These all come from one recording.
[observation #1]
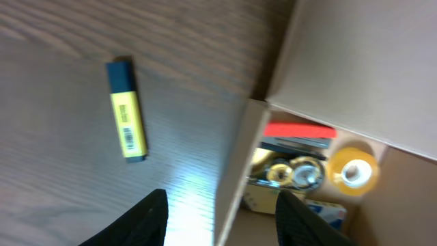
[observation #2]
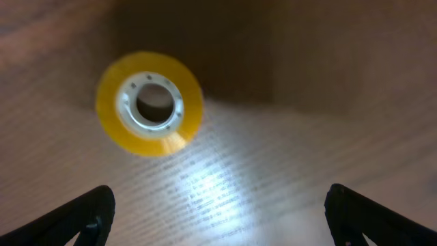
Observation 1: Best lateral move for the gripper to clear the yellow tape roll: left.
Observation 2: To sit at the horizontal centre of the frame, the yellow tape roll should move right.
